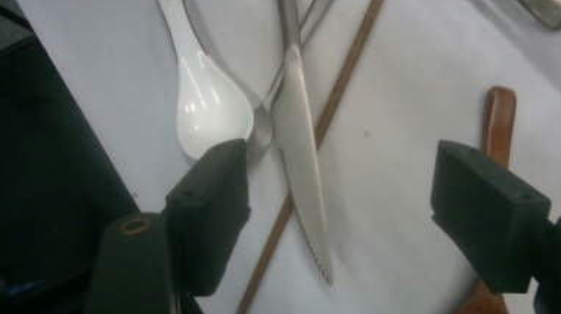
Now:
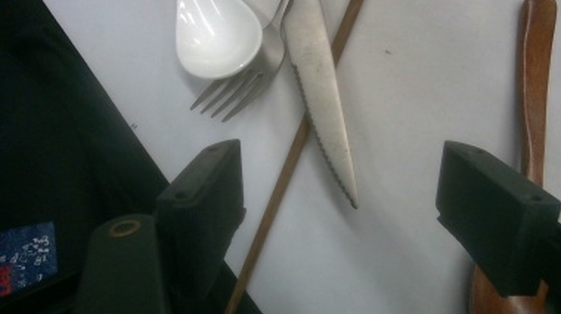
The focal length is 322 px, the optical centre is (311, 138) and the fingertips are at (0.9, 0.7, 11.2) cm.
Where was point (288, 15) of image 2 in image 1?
[277, 99]
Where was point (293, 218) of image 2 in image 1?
[275, 287]
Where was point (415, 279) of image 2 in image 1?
out of view
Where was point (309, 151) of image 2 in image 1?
[291, 225]
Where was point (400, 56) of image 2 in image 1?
[378, 138]
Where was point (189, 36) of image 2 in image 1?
[189, 123]
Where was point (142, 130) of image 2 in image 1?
[142, 199]
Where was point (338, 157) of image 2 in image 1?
[317, 237]
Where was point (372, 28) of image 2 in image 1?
[353, 112]
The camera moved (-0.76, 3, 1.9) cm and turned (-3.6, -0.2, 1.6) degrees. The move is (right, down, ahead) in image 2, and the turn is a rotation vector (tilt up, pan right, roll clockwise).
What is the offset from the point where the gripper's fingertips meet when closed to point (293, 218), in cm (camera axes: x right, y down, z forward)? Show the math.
In image 1: (275, 287)
Lens distortion: small
Corrected for the turn = (275, 287) rotated by (3.6, 0.2, -1.6) degrees = (281, 264)
Shift in y = 264 − 218 = 46 px
Pixels from centre = 264 − 138 = 126 px
Depth = (focal length × move down − pixels from centre × move ahead) / shift = (322 × 3 − 126 × 1.9) / 46 = (966 − 239.4) / 46 = 726.6 / 46 = 15.8 cm
Right of the camera = (x − centre x) × depth / focal length = (293 − 311) × 15.8 / 322 = -0.9 cm
Down from the camera = (y − centre y) × depth / focal length = (218 − 138) × 15.8 / 322 = 3.9 cm
Offset = (right, down, depth) − fingertips = (-0.9, 3.9, 15.8) − (0.9, 0.7, 11.2) = (-1.8, 3.2, 4.6) cm
Between the fingers? no
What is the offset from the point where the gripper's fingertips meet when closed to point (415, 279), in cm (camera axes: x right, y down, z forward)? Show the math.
In image 1: out of view, so can't triangulate
Depth by eye ≈ 14.9 cm
Right of the camera = (x − centre x) × depth / focal length = (415 − 311) × 14.9 / 322 = 4.8 cm
Down from the camera = (y − centre y) × depth / focal length = (279 − 138) × 14.9 / 322 = 6.5 cm
Offset = (right, down, depth) − fingertips = (4.8, 6.5, 14.9) − (0.9, 0.7, 11.2) = (3.9, 5.8, 3.7) cm
Between the fingers? no
